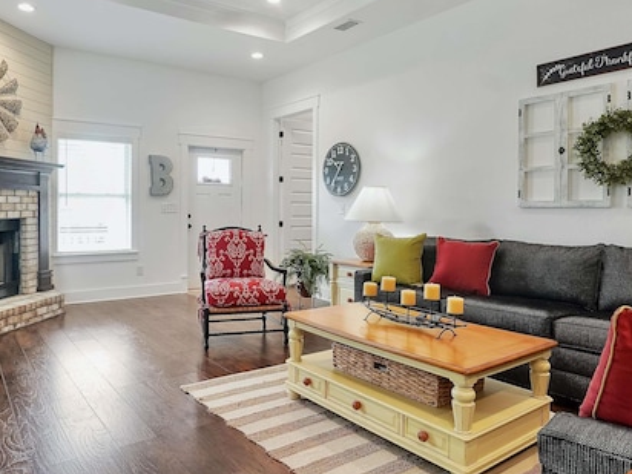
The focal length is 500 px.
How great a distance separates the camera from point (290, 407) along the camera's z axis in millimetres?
2978

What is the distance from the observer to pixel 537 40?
13.2ft

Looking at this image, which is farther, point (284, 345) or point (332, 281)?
point (332, 281)

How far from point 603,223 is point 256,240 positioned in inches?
111

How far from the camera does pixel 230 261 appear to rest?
15.1 feet

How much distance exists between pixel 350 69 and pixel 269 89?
173cm

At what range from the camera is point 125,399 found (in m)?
3.02

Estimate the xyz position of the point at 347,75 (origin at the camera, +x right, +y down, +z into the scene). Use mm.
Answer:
(364, -1904, 5802)

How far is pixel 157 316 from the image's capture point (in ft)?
17.0

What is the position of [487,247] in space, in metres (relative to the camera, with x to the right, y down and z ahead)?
(1.32, 0.08, 3.98)

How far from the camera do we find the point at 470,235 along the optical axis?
15.1 feet

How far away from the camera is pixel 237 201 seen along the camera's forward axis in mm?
7053

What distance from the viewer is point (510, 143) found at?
4.26m

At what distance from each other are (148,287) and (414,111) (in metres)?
3.90

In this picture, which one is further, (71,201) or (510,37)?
(71,201)

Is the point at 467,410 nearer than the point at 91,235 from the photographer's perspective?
Yes

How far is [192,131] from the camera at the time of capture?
21.5 ft

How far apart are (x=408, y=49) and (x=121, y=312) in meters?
4.12

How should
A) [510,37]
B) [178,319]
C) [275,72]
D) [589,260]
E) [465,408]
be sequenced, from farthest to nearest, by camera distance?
[275,72] → [178,319] → [510,37] → [589,260] → [465,408]

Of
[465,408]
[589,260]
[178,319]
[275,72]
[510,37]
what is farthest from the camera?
[275,72]

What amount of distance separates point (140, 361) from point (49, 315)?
1.93m

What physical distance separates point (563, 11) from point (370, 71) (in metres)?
2.09

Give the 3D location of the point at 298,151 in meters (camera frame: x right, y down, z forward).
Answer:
(-0.27, -1.27, 7.28)
